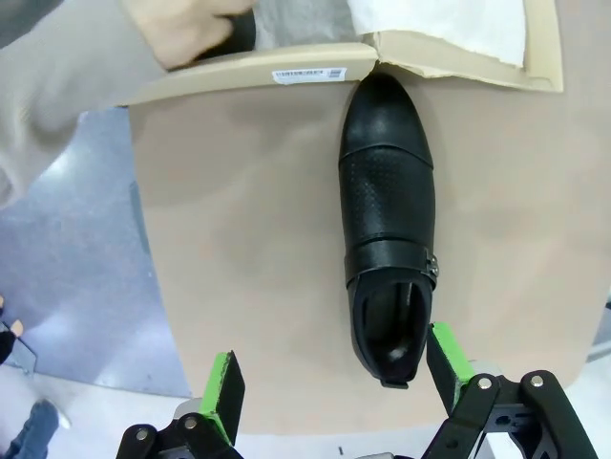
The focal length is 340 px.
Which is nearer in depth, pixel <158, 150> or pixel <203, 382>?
pixel <158, 150>

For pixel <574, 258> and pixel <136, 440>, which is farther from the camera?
pixel <574, 258>

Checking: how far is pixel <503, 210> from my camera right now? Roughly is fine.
33 cm

